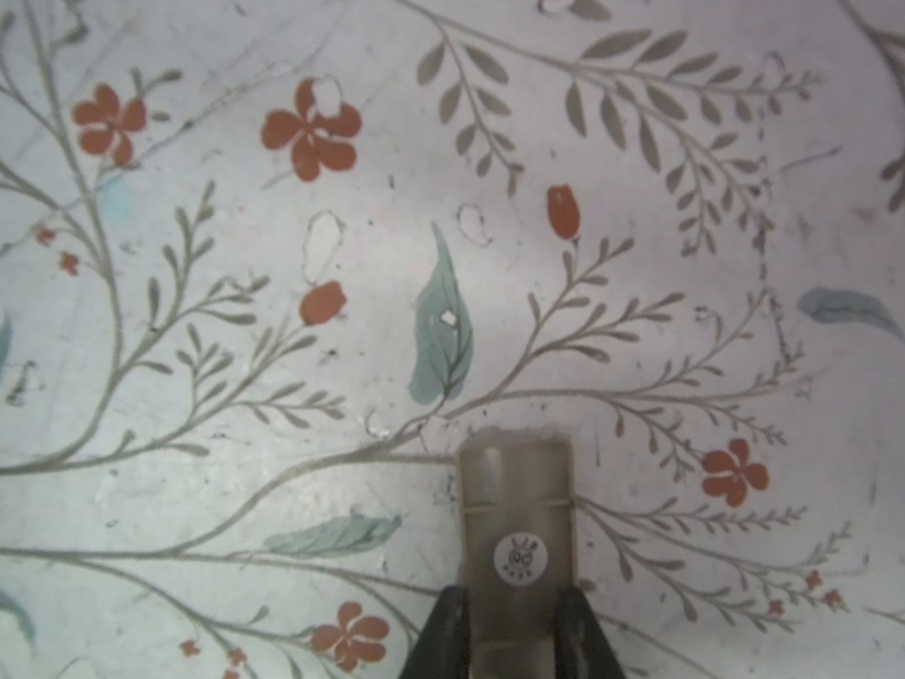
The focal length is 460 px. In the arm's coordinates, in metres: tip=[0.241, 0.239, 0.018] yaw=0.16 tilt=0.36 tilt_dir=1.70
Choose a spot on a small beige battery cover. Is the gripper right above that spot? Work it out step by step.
Small beige battery cover: pixel (516, 508)
Spot straight below the gripper: (507, 611)
Gap right in the image ≈ 0.002 m
Gap up in the image ≈ 0.020 m
Image right, in the arm's axes = (cos(yaw), sin(yaw)) = (cos(0.16), sin(0.16)) = (0.987, 0.159)
Image up, in the arm's axes = (-sin(yaw), cos(yaw)) = (-0.159, 0.987)
Move = gap right × image right + gap up × image up = 0.002 × (0.987, 0.159) + 0.020 × (-0.159, 0.987) = (-0.001, 0.020) m
Target = tip + move = (0.241, 0.239) + (-0.001, 0.020) = (0.240, 0.259) m
Length of the move = √((-0.001)² + 0.020²) = 0.02002 m
Lined up (within 0.02 m)? 0.02002 ≥ 0.02, so no
